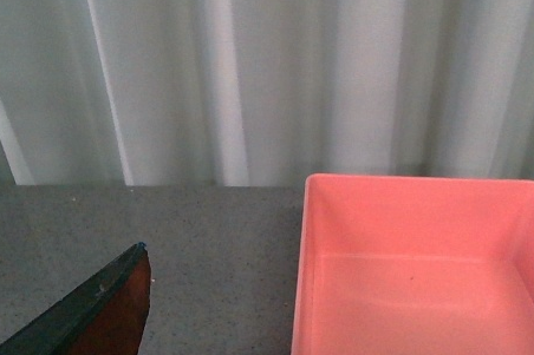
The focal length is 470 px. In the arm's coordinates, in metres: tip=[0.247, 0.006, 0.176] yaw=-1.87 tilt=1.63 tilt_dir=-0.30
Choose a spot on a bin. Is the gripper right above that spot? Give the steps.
Bin: pixel (301, 313)
Where the gripper would land: below the image
Error right in the image ≈ -0.011 m
Error up in the image ≈ 0.185 m
Image right, in the arm's axes = (cos(yaw), sin(yaw)) = (cos(-1.87), sin(-1.87)) = (-0.295, -0.956)
Image up, in the arm's axes = (-sin(yaw), cos(yaw)) = (0.956, -0.295)
Move = error right · image right + error up · image up = -0.011 · (-0.295, -0.956) + 0.185 · (0.956, -0.295) = (0.180, -0.044) m
Goal = tip + move = (0.247, 0.006) + (0.180, -0.044) = (0.427, -0.038) m
Distance to move = √(0.180² + (-0.044)²) = 0.185 m
Lined up (within 0.02 m)? 0.185 ≥ 0.02, so no
